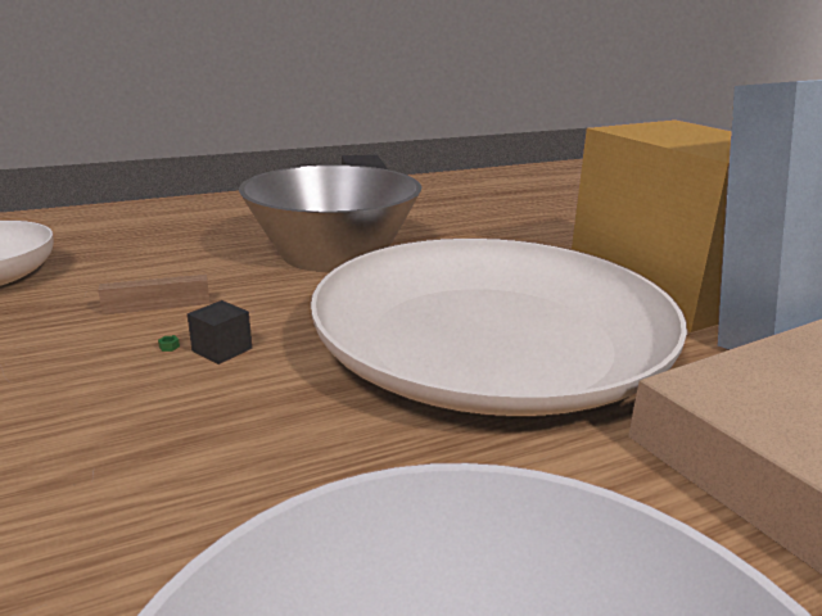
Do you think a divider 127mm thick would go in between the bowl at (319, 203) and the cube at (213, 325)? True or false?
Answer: false
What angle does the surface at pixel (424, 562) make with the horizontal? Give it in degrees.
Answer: 60
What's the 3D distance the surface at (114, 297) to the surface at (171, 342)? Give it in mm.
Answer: 65
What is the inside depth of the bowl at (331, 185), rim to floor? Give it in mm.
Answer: 48
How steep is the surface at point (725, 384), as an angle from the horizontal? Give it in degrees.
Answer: 0
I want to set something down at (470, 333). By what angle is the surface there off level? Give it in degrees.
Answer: 0
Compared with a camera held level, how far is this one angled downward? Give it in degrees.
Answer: 25
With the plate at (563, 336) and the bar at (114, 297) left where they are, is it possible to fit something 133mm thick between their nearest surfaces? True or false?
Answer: false
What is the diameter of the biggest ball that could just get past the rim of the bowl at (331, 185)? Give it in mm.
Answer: 122
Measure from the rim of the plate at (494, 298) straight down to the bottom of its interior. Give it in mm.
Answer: 24
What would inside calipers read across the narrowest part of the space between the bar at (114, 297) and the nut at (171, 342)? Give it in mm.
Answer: 47
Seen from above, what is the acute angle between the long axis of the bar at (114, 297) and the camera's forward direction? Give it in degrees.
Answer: 72
